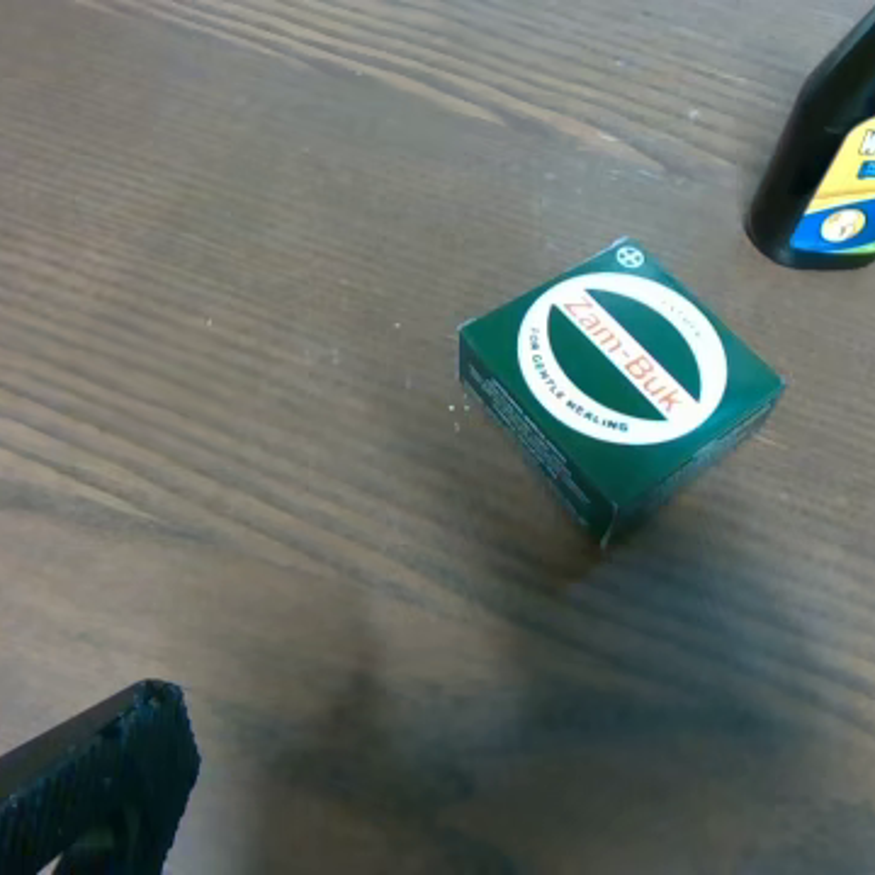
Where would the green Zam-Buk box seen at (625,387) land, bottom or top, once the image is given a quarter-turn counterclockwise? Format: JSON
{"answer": "top"}
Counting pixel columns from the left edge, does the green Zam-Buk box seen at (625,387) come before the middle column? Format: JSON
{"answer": "no"}
